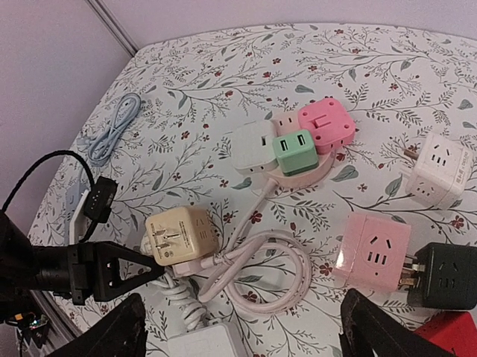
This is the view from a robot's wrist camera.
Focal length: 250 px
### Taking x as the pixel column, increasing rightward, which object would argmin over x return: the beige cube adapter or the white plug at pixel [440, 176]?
The beige cube adapter

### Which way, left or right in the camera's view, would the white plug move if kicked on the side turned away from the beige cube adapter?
Left

